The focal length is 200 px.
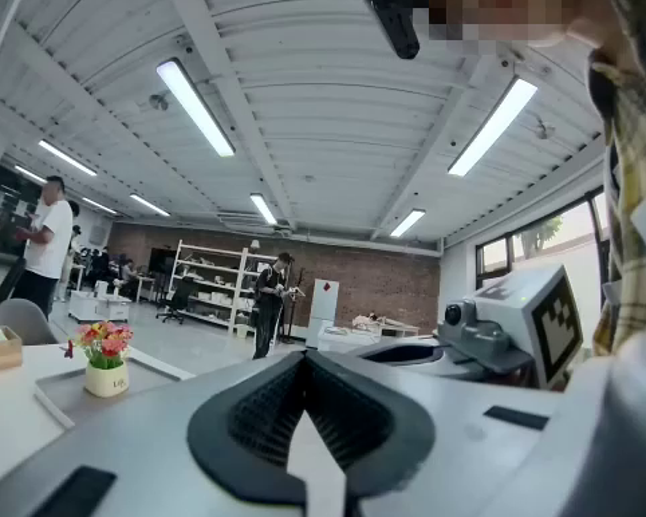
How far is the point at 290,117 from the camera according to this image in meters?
1.870

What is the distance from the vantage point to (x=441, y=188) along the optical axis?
110.65 inches

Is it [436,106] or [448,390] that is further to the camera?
[436,106]

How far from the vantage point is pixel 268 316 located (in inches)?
116.46

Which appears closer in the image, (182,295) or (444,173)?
(444,173)

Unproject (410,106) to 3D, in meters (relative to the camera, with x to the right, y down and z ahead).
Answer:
(0.858, -1.413, 1.582)

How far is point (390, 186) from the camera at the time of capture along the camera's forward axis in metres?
3.016

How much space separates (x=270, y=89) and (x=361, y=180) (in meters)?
1.815

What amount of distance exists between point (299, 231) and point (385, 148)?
10.357 feet

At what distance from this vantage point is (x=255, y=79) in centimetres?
140.6

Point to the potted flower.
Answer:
[107, 367]

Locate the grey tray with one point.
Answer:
(58, 398)

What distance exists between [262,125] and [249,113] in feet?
0.778

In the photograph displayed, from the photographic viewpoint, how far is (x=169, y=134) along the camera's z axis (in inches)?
79.53

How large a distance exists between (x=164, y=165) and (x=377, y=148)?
340.5 centimetres

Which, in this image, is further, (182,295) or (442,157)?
(182,295)

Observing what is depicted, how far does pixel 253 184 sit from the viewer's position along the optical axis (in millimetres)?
3306

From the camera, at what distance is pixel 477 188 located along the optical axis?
102.17 inches

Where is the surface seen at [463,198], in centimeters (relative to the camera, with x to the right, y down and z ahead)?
(230.5, -95.3, 295.6)
